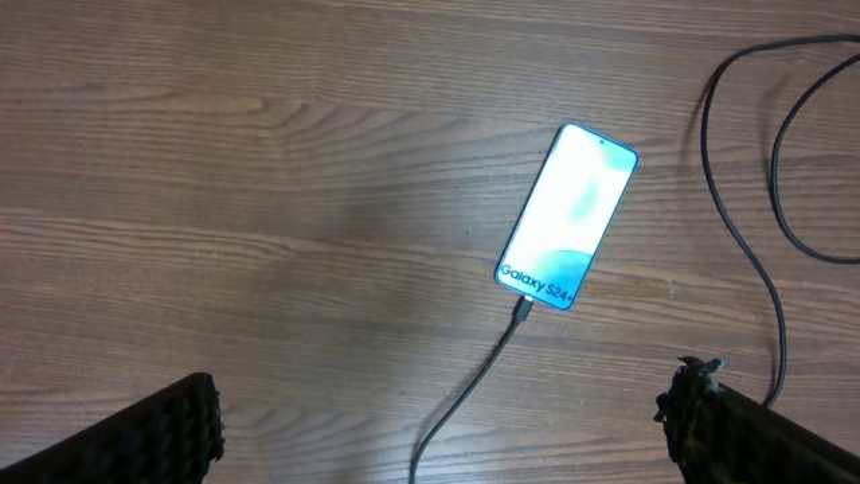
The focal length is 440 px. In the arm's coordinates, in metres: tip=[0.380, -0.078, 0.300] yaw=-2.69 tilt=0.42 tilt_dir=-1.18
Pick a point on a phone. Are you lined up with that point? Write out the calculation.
Phone: pixel (583, 179)
Where the gripper would land: (420, 268)
Error right in the image ≈ 0.146 m
Error up in the image ≈ 0.083 m
Image right, in the arm's axes = (cos(yaw), sin(yaw)) = (cos(-2.69), sin(-2.69)) = (-0.900, -0.436)
Image up, in the arm's axes = (-sin(yaw), cos(yaw)) = (0.436, -0.900)
Move = error right × image right + error up × image up = 0.146 × (-0.900, -0.436) + 0.083 × (0.436, -0.900) = (-0.095, -0.138) m
Target = tip + move = (0.380, -0.078) + (-0.095, -0.138) = (0.285, -0.216) m
Distance to move = √((-0.095)² + (-0.138)²) = 0.168 m
Lined up (within 0.02 m)? 0.168 ≥ 0.02, so no
